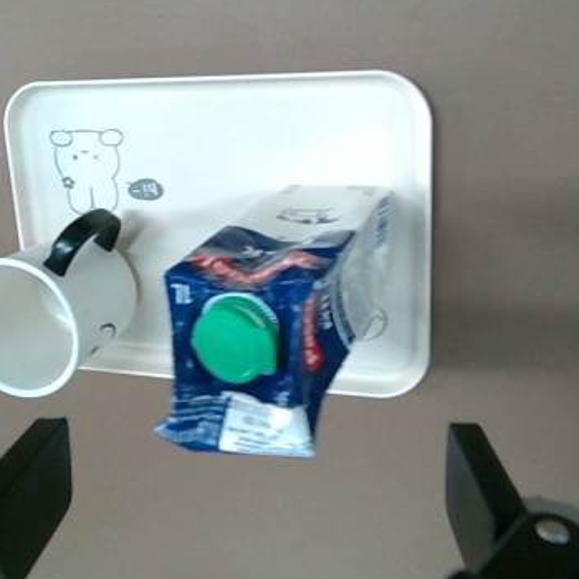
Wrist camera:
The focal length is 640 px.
A box must be placed so both the cup and the green cap @ (234,331) are to its left in the image. Which one should it sit just beside, the green cap @ (234,331) or the cup?
the green cap
Between the claim that the cup is further left than the green cap @ (234,331) and the claim that the green cap @ (234,331) is further left than the cup, which is mistaken, the second claim or the first claim?
the second claim
